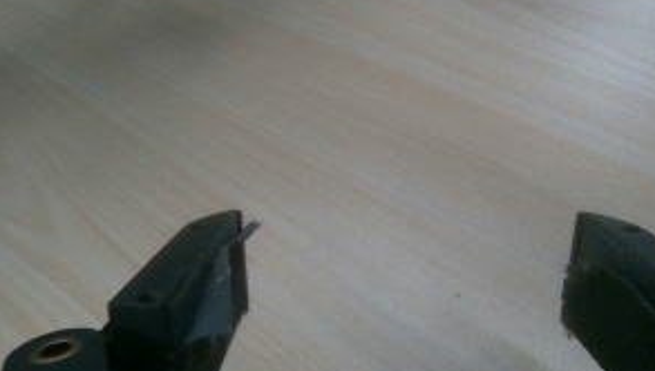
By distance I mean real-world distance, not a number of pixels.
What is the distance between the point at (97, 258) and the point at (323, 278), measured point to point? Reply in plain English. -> The point at (97, 258) and the point at (323, 278) sit about 7.9 cm from each other.
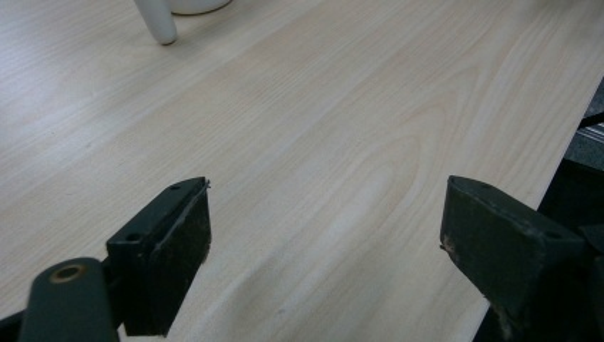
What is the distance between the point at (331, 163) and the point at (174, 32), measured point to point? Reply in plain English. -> The point at (331, 163) and the point at (174, 32) sit about 15.2 cm from each other.
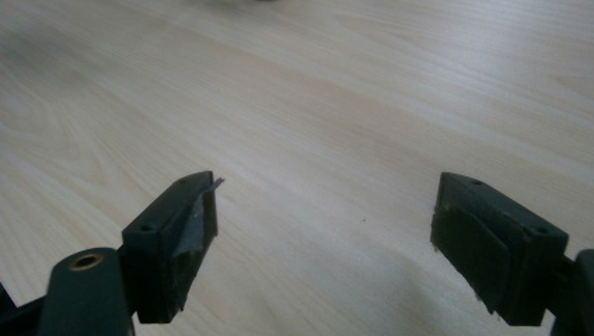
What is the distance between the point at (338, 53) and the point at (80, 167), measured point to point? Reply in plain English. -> The point at (338, 53) and the point at (80, 167) sit about 17.7 cm from each other.
